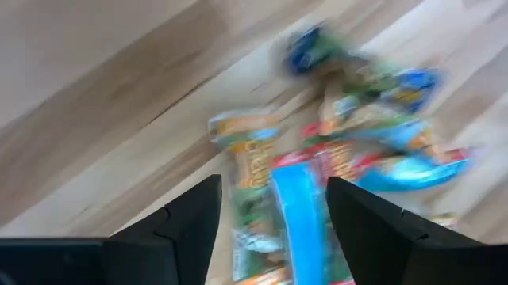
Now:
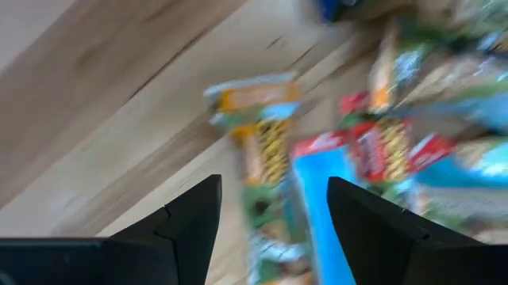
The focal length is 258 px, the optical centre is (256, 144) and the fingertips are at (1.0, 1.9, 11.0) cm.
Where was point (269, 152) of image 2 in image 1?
[255, 163]
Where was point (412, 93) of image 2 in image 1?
[346, 124]
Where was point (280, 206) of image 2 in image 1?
[262, 205]
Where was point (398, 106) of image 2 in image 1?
[338, 132]
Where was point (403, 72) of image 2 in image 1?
[340, 110]
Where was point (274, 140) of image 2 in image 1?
[258, 155]
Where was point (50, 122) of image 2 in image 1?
[81, 138]
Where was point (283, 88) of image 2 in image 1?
[264, 119]
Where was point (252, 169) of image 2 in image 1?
[243, 176]
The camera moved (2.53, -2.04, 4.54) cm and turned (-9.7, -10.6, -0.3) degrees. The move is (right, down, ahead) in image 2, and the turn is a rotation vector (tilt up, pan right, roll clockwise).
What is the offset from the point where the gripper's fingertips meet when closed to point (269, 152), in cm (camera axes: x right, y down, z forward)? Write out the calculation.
Match in image 1: (255, 163)
Lens distortion: small
Corrected for the turn = (255, 163) rotated by (9.7, 10.6, 0.3) degrees = (303, 119)
Disparity in x = 303 - 269 = 34 px
Pixels from centre = 303 - 256 = 47 px
Depth = (focal length * move right - pixels from centre * move ahead) / disparity = (258 * 2.53 - 47 * 4.54) / 34 = (652.74 - 213.38) / 34 = 439.36 / 34 = 12.9 cm
Right of the camera = (x - centre x) * depth / focal length = (269 - 256) * 12.9 / 258 = 0.7 cm
Down from the camera = (y - centre y) * depth / focal length = (152 - 144) * 12.9 / 258 = 0.4 cm
Offset = (right, down, depth) - fingertips = (0.7, 0.4, 12.9) - (1.0, 1.9, 11.0) = (-0.3, -1.5, 1.9) cm
Is that point where the fingertips would close? no
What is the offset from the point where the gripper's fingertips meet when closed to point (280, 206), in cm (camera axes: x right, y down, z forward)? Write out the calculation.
Match in image 1: (262, 205)
Lens distortion: small
Corrected for the turn = (262, 205) rotated by (9.7, 10.6, 0.3) degrees = (310, 161)
Disparity in y = 161 - 206 = -45 px
Pixels from centre = 161 - 144 = 17 px
Depth = (focal length * move down - pixels from centre * move ahead) / disparity = (258 * (-2.04) - 17 * 4.54) / (-45) = (-526.32 - 77.18) / (-45) = -603.5 / (-45) = 13.4 cm
Right of the camera = (x - centre x) * depth / focal length = (280 - 256) * 13.4 / 258 = 1.2 cm
Down from the camera = (y - centre y) * depth / focal length = (206 - 144) * 13.4 / 258 = 3.2 cm
Offset = (right, down, depth) - fingertips = (1.2, 3.2, 13.4) - (1.0, 1.9, 11.0) = (0.2, 1.3, 2.4) cm
Is that point where the fingertips would close? no
